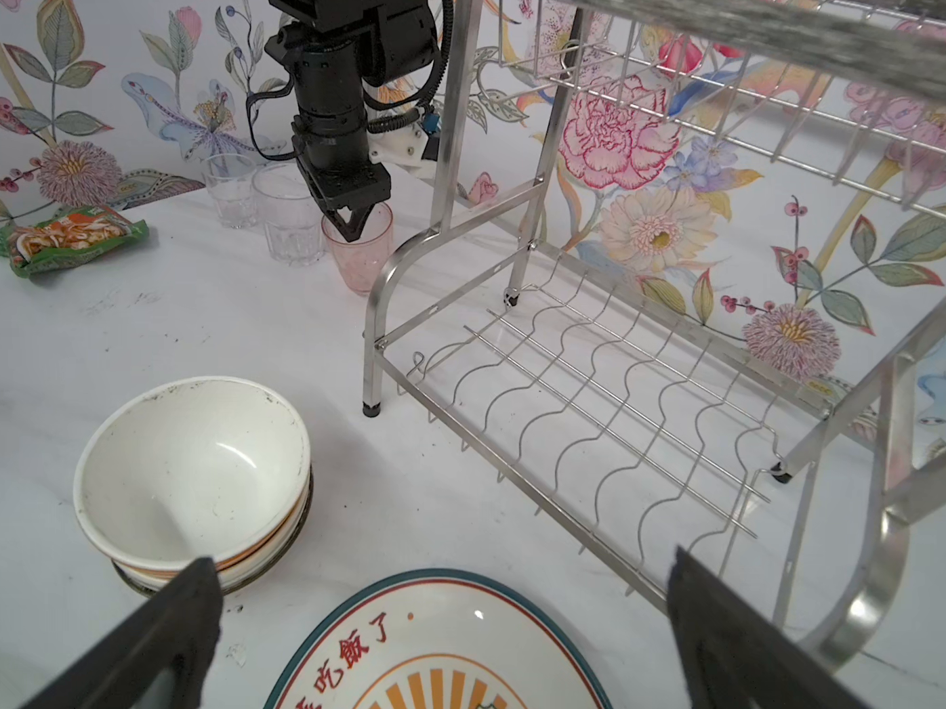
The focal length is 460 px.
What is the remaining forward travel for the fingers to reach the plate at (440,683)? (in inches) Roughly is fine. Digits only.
4
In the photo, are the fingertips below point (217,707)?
No.
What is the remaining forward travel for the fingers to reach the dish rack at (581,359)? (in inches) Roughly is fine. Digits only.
14
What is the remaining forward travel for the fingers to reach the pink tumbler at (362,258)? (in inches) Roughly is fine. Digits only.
17
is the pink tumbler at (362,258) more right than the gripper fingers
No.
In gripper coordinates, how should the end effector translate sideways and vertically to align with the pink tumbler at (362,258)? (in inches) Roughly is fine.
left 3 / down 3
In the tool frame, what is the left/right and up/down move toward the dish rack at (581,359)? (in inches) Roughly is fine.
right 6 / down 7
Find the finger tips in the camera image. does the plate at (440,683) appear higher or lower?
Lower.
